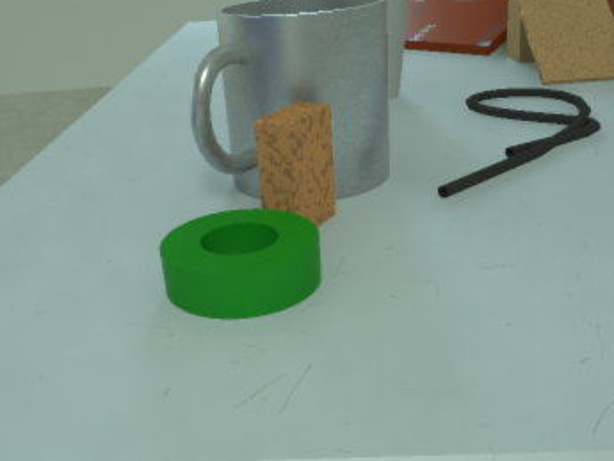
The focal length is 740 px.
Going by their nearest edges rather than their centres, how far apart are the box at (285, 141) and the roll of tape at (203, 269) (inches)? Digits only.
0.3
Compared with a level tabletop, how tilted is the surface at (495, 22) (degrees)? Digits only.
18
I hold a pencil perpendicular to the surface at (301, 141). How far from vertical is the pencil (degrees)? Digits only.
90
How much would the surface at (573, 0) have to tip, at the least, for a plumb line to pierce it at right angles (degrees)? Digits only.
34
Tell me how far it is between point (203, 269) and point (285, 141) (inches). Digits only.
3.0
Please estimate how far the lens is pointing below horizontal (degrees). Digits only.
23
